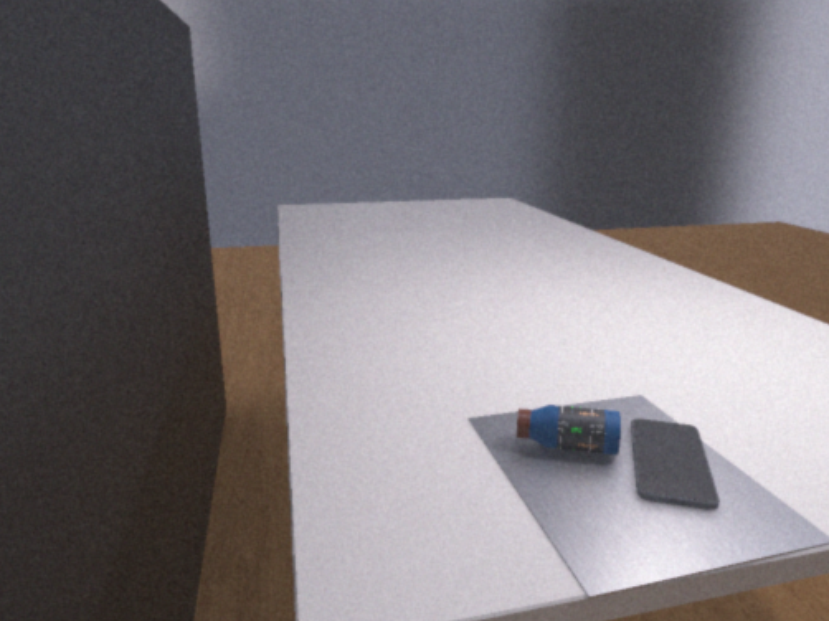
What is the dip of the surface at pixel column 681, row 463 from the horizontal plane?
~0 degrees
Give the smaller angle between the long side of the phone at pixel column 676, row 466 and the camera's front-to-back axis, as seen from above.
~16 degrees
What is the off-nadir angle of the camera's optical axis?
~71 degrees
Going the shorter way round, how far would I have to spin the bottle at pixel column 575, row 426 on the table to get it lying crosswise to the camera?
~13 degrees
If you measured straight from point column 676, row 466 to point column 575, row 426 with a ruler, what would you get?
~10cm
